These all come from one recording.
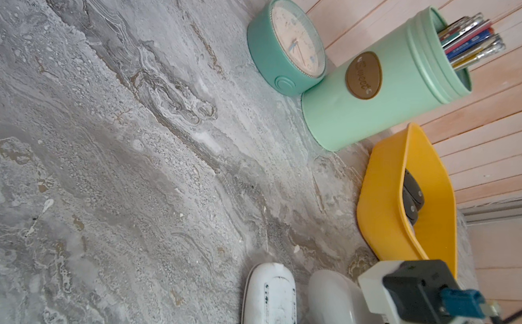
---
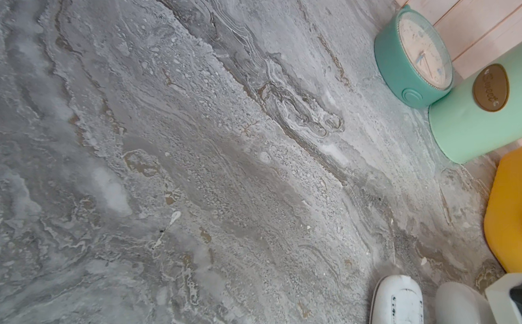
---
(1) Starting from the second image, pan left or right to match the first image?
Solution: Right
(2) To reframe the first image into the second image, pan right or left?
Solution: Left
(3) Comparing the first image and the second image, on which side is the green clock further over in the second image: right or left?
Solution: Right
